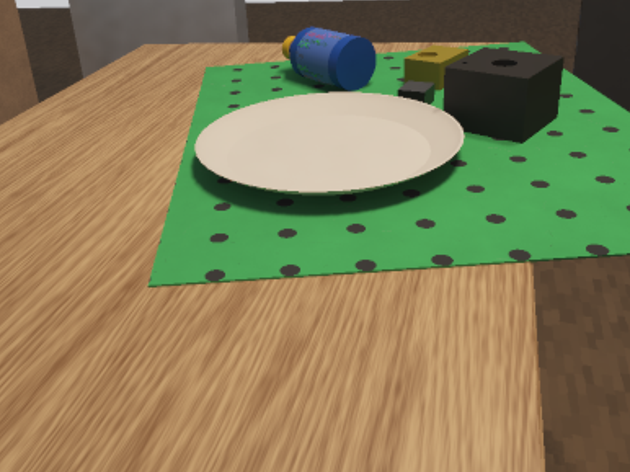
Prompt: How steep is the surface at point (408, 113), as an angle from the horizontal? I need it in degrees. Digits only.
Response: 30

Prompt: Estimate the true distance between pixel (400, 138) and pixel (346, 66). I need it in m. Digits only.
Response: 0.168

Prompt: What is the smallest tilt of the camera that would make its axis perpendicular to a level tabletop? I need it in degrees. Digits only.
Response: 60

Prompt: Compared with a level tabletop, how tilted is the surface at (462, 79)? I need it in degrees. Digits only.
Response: 89

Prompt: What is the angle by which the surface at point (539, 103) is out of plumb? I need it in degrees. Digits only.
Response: 0

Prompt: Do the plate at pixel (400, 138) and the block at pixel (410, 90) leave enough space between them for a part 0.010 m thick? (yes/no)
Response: Yes.

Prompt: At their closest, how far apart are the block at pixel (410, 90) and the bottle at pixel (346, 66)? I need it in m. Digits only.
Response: 0.065

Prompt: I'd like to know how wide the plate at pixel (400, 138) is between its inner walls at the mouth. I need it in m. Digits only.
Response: 0.240

